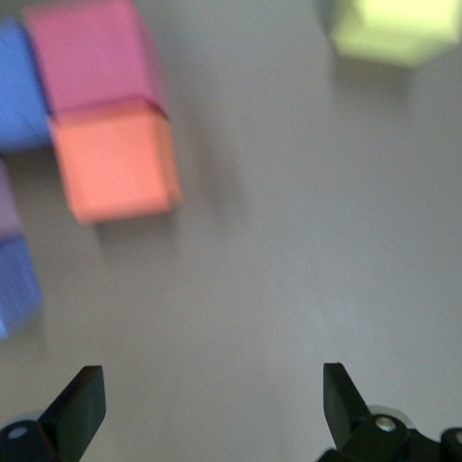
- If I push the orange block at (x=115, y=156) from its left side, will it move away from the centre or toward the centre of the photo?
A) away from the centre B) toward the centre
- B
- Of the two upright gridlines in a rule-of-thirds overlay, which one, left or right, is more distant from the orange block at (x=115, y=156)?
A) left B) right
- B
